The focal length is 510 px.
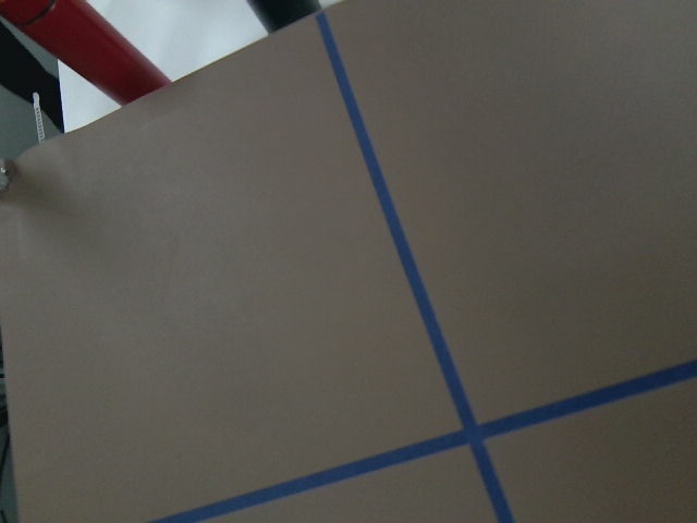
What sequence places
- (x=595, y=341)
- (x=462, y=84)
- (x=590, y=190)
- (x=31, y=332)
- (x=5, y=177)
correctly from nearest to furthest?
(x=595, y=341)
(x=590, y=190)
(x=462, y=84)
(x=31, y=332)
(x=5, y=177)

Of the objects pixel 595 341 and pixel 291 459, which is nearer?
pixel 595 341

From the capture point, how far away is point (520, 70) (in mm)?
397

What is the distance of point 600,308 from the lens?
338 millimetres

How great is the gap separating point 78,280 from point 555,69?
45.0cm

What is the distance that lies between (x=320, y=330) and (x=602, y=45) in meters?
0.305

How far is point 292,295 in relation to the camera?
0.406m

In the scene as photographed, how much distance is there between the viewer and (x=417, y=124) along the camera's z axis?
410mm

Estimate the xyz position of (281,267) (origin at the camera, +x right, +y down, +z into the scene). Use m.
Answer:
(-0.055, 0.002, 0.415)

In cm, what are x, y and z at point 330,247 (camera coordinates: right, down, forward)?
(-1.5, -1.3, 40.6)

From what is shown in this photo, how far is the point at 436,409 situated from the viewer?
13.88 inches

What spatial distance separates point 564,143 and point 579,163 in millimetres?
20

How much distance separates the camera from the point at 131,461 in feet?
1.351

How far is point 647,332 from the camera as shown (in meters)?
0.326

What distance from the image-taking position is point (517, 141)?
38.3 centimetres

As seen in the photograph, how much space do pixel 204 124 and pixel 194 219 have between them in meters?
0.094

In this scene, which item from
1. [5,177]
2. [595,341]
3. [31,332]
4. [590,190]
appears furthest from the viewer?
[5,177]

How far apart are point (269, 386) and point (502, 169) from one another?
24.3 cm

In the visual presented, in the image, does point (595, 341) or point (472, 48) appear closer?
point (595, 341)

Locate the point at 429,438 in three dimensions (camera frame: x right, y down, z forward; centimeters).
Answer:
(5.5, 12.0, 34.9)

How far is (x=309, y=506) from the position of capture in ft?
1.187

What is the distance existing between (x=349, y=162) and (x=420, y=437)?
0.221 m

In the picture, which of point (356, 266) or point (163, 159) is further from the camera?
point (163, 159)
